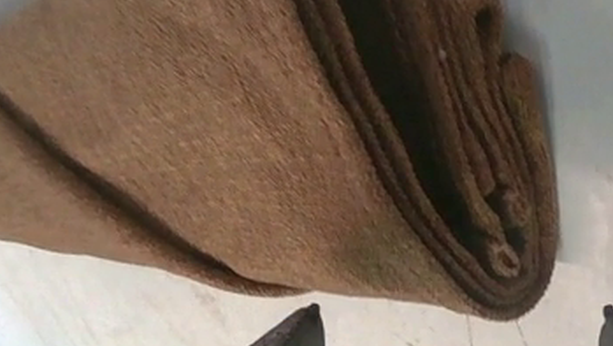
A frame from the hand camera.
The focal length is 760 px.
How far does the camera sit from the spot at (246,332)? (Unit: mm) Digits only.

261

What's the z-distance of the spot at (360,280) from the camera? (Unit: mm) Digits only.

149

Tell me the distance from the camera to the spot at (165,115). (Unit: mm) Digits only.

168

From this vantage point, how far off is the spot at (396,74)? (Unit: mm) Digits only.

130

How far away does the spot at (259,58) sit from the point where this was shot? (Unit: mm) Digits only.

130

